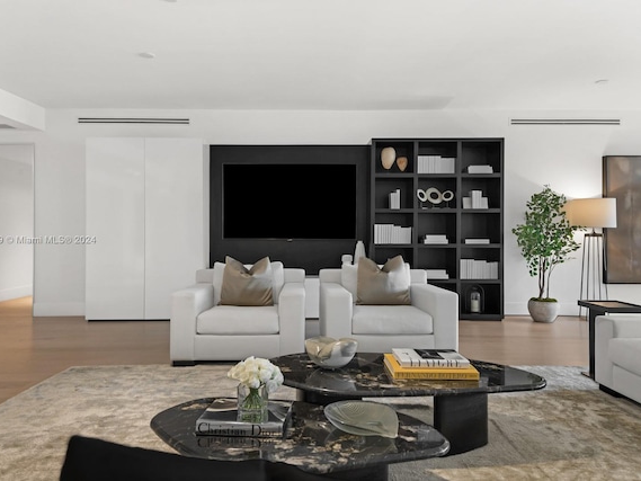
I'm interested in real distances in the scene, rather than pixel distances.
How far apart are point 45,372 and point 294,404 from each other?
267 centimetres

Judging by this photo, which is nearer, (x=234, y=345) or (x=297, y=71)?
(x=234, y=345)

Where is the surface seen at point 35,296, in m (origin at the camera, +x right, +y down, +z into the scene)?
(-3.69, 0.73, 6.71)

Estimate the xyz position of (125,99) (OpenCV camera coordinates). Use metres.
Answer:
(-2.34, -1.69, 6.25)

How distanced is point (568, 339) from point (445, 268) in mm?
1829

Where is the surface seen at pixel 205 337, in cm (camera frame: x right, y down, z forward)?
(-92, 78, 417)

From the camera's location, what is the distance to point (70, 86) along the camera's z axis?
18.7 ft

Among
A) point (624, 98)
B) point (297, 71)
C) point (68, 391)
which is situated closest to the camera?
point (68, 391)

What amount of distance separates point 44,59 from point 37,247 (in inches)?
111

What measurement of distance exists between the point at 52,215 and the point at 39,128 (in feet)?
3.63

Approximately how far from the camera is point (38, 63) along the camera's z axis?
495cm

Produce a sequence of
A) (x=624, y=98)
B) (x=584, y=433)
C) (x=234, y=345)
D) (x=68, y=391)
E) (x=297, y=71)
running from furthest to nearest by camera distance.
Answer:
(x=624, y=98) → (x=297, y=71) → (x=234, y=345) → (x=68, y=391) → (x=584, y=433)

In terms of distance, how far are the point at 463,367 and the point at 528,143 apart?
5.14m

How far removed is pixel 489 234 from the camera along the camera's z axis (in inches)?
270

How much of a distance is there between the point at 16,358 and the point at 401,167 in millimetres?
4653

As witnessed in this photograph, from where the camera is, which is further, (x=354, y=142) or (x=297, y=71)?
(x=354, y=142)

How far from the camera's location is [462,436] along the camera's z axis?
2.51 metres

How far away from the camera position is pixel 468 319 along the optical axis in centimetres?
647

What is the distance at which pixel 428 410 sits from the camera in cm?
312

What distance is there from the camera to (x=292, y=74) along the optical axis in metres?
5.35

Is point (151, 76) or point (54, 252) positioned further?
point (54, 252)

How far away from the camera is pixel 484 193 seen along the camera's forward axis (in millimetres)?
6817

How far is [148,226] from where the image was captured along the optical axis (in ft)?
20.9
